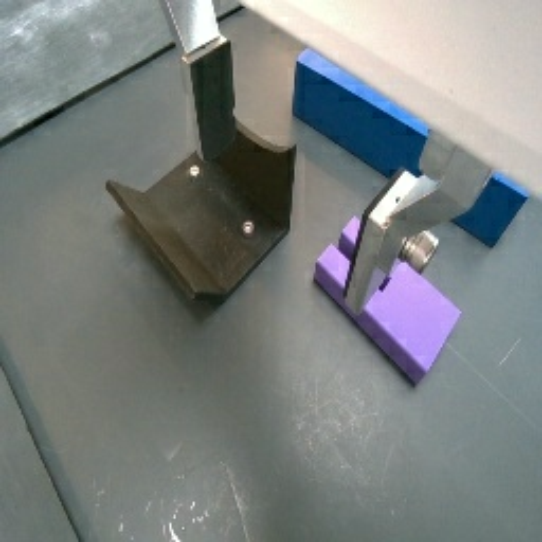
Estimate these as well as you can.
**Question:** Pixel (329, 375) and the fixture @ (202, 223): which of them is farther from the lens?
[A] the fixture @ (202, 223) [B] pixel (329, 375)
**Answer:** A

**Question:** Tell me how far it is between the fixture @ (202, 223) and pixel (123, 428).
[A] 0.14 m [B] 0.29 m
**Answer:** A

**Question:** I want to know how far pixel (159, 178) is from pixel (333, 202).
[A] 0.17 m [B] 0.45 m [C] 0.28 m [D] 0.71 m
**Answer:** A

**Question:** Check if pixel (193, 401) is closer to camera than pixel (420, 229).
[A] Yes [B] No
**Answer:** B

